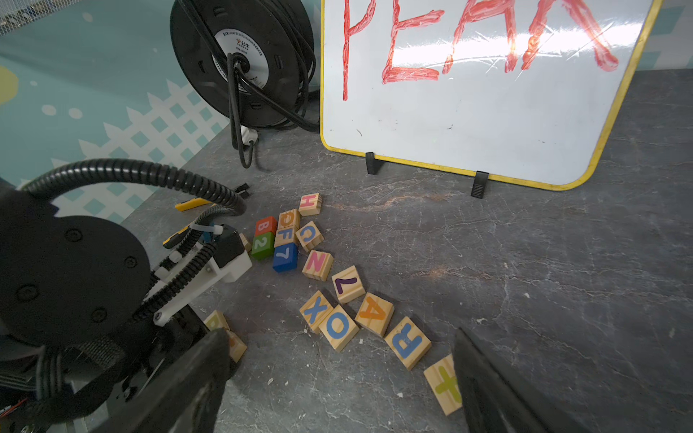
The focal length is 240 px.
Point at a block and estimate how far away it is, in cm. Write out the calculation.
Position in the image: (410, 345)
Edge pixels: (395, 354), (421, 331)
Size in the image = √((421 - 395)² + (354 - 331)²) = 35 px
Real size ≈ 3.0 cm
Distance from the camera = focal length · real size / size in the image = 240 · 3.0 / 35 = 20.6 cm
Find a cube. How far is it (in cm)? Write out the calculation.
Position in the image: (338, 327)
Edge pixels: (327, 338), (351, 319)
Size in the image = √((351 - 327)² + (338 - 319)²) = 31 px
Real size ≈ 3.0 cm
Distance from the camera = focal length · real size / size in the image = 240 · 3.0 / 31 = 23.2 cm
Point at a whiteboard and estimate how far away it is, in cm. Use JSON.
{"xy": [492, 107], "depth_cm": 27.1}
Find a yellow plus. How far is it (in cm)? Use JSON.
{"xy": [448, 385], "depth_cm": 19.3}
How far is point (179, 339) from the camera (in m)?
0.189
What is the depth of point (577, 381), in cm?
18.2
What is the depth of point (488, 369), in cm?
7.9
